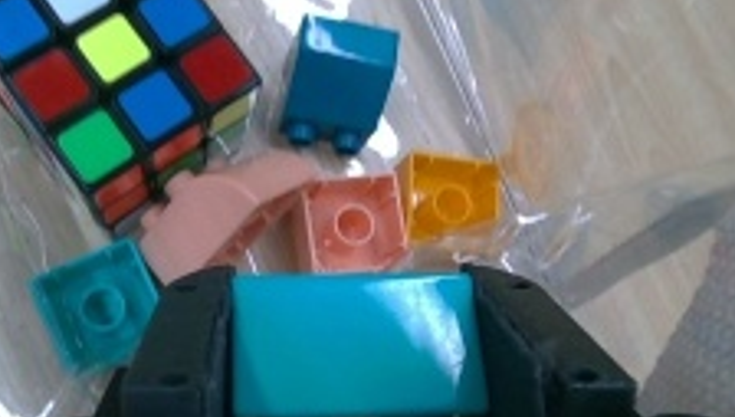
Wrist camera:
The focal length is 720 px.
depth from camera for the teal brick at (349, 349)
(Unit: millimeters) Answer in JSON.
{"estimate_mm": 87}
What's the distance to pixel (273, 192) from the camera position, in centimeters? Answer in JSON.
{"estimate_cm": 20}
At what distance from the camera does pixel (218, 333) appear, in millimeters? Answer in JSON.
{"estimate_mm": 80}
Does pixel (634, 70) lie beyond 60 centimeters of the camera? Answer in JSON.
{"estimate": false}
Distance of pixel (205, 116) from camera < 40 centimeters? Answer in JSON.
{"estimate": true}
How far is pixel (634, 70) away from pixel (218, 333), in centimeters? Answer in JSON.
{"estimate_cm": 26}
